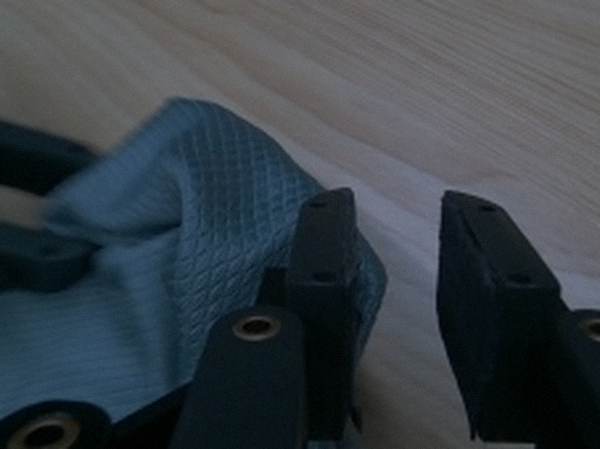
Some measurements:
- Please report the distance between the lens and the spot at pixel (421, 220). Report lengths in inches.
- 6.6 inches
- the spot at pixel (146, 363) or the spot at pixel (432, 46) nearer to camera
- the spot at pixel (146, 363)
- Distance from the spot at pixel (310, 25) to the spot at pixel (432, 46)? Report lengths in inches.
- 1.9 inches
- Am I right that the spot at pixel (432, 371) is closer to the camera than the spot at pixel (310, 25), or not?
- yes
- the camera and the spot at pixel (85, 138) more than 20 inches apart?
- no
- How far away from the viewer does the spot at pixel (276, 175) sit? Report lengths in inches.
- 5.5 inches
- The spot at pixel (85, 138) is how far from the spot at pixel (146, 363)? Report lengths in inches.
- 4.1 inches
